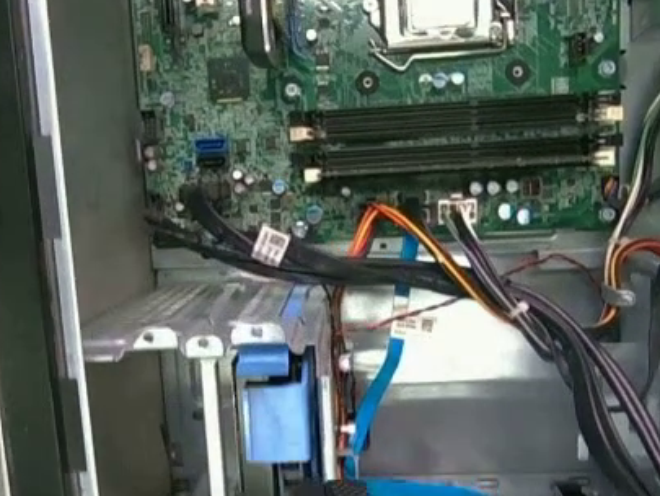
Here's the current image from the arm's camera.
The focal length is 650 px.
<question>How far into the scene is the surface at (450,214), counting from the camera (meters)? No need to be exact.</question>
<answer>It's roughly 0.32 m from the lens.</answer>
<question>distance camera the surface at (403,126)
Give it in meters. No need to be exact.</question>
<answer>It's about 0.34 m away.</answer>
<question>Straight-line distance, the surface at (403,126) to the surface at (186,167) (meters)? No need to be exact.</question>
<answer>Around 0.12 m.</answer>
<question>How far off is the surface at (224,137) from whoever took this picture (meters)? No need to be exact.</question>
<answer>Depth: 0.34 m.</answer>
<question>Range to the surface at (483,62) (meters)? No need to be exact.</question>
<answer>The depth is 0.34 m.</answer>
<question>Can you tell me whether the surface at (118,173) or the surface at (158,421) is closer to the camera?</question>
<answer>The nearer one is the surface at (118,173).</answer>
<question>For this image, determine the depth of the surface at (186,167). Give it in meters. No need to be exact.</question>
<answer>The camera is 0.34 m from the surface at (186,167).</answer>
